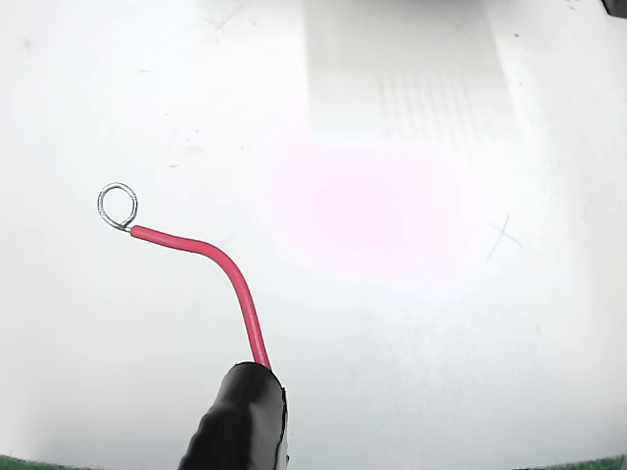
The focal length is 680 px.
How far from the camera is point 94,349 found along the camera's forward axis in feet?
0.774

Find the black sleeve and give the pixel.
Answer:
(241, 420)

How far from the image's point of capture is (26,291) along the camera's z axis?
9.63 inches

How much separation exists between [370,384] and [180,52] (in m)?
0.172

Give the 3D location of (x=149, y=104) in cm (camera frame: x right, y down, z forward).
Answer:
(-8.0, -5.8, 28.2)

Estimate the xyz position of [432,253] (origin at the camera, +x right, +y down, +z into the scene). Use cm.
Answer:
(3.8, 0.6, 25.5)

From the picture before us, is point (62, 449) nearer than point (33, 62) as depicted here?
Yes

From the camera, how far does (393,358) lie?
0.780ft

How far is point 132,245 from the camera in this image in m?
0.254

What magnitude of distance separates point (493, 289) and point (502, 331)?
17 millimetres

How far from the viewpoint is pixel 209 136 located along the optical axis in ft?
0.903

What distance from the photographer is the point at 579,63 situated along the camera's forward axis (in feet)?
0.981

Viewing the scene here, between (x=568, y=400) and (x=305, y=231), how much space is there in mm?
120

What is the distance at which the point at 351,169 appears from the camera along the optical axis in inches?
10.62

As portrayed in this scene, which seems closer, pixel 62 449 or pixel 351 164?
pixel 62 449

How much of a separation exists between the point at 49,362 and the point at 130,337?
3.6 cm

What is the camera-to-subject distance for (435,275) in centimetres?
25.2
